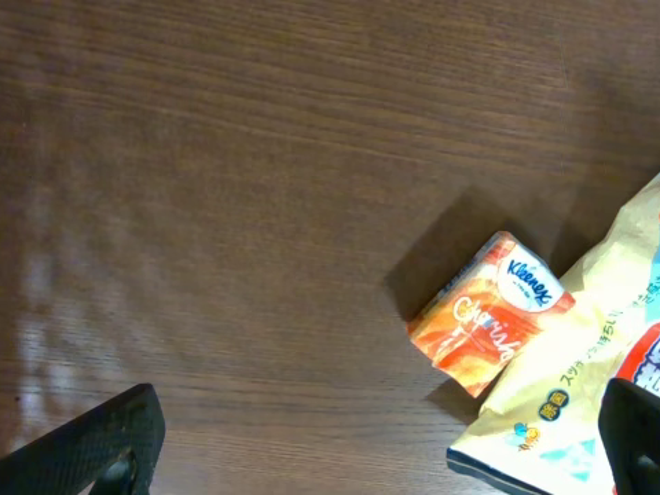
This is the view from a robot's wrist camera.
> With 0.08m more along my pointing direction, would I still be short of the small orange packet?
yes
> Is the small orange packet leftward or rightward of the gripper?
right
